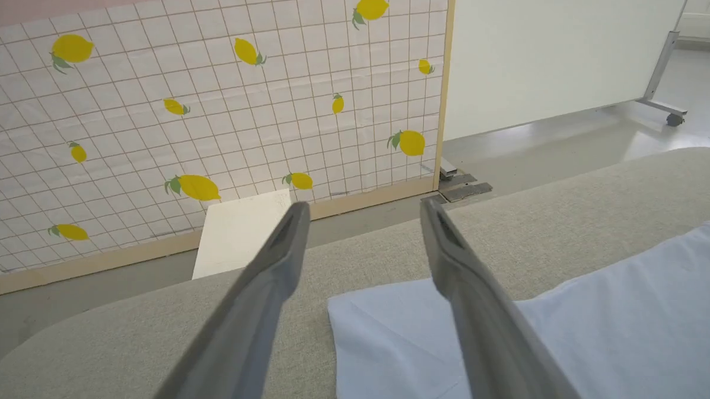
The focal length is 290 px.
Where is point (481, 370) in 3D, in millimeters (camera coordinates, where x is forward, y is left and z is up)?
(62, -27, -37)

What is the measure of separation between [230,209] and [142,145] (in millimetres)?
250

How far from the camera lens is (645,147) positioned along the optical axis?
1110 mm

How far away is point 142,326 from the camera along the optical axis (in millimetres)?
284

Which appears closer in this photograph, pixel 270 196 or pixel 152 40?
pixel 152 40

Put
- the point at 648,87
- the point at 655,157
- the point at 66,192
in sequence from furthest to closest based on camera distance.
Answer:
the point at 648,87 → the point at 66,192 → the point at 655,157

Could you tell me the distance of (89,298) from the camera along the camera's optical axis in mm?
756

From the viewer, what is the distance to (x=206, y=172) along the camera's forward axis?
72.9 cm

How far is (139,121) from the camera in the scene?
61.3 cm

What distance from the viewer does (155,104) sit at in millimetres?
603

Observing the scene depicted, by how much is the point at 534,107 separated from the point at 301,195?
0.99 m

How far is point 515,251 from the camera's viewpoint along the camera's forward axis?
0.31m

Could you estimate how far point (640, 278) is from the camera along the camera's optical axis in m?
0.26

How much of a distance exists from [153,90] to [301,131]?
32.7 cm

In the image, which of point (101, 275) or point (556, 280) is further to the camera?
point (101, 275)

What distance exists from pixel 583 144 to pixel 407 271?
4.217 ft

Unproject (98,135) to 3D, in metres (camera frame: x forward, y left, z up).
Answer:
(0.604, 0.561, 0.140)

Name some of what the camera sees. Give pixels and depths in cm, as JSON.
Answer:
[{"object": "light blue soft knit garment", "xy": [597, 319], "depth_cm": 23.9}, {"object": "small white box", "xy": [242, 230], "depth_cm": 70.5}]
